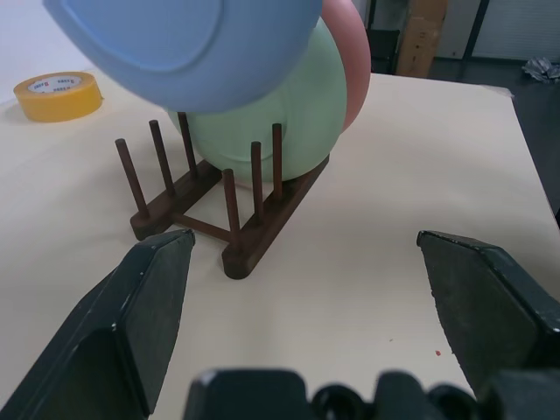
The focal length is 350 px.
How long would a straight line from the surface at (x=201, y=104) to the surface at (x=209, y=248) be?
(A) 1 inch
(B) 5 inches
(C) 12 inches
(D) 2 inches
B
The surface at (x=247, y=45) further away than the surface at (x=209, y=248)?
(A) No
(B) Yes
A
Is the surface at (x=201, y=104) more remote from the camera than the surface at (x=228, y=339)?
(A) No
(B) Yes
A
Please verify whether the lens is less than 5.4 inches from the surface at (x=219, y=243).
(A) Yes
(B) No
B
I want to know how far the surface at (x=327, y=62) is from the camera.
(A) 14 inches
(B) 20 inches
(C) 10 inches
C
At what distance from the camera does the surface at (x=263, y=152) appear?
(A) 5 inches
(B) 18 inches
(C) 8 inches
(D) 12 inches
D
